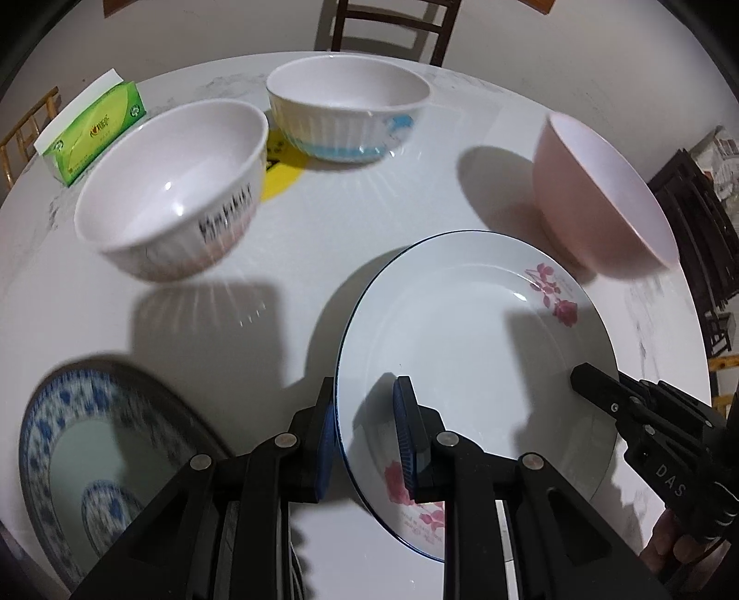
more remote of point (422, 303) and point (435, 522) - Point (422, 303)
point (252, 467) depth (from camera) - 6.3 centimeters
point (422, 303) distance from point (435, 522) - 10.5 centimeters
